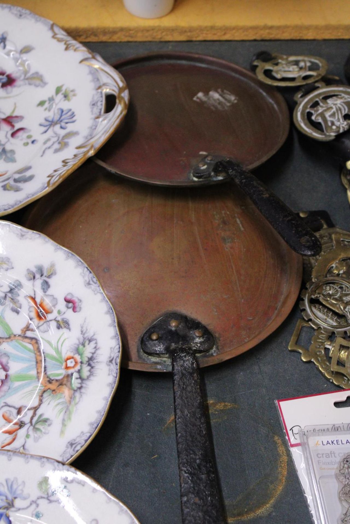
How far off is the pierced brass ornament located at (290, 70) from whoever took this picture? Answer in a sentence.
From the viewpoint of this photo, the pierced brass ornament located at (290, 70) is 83.4 cm away.

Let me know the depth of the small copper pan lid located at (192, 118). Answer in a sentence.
The depth of the small copper pan lid located at (192, 118) is 79.5 cm.

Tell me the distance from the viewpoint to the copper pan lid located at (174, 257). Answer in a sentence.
From the look of it, the copper pan lid located at (174, 257) is 69.9 cm from the camera.

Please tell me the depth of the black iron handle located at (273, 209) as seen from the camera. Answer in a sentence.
The camera sees the black iron handle located at (273, 209) at a depth of 64.6 cm.

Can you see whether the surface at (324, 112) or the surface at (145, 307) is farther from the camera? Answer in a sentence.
Between the surface at (324, 112) and the surface at (145, 307), the greater distance from the camera belongs to the surface at (324, 112).

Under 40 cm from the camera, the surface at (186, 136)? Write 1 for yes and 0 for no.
0

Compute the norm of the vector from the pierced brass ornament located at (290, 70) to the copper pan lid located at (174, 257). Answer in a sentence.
The distance of the pierced brass ornament located at (290, 70) from the copper pan lid located at (174, 257) is about 29.7 cm.

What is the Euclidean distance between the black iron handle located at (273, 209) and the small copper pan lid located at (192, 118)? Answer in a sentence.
A straight line from the black iron handle located at (273, 209) to the small copper pan lid located at (192, 118) would be 20.1 cm long.

